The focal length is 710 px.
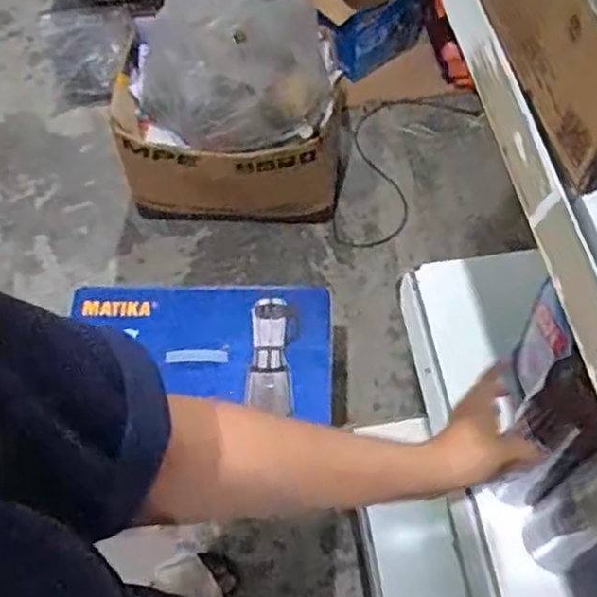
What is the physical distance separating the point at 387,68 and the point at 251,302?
92.2cm

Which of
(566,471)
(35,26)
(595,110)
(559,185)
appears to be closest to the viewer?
(595,110)

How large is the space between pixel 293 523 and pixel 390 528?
177mm

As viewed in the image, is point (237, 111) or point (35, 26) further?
point (35, 26)

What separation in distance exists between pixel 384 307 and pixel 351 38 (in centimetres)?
64.2

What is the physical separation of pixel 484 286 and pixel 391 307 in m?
0.627

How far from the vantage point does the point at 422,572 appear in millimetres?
1140

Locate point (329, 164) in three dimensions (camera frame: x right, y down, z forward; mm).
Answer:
(63, -270, 1417)

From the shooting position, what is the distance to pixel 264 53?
1.203 metres

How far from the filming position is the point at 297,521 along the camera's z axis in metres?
1.264

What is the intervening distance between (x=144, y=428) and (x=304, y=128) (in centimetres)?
106.7

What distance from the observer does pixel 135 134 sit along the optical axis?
138.6cm

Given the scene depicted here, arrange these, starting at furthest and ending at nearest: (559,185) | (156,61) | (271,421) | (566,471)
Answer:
(156,61) → (566,471) → (271,421) → (559,185)

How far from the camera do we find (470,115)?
69.18 inches

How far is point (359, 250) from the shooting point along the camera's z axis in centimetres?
155.9

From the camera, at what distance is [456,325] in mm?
876

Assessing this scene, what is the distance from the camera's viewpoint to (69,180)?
163.8 centimetres

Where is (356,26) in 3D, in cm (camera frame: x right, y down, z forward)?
(13.3, -62.9, 161.8)

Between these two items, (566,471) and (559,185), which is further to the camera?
(566,471)

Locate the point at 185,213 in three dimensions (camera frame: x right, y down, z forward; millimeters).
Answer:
(-246, -187, 1564)

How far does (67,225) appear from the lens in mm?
1575

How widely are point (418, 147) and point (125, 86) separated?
717mm

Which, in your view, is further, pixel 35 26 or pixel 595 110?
pixel 35 26
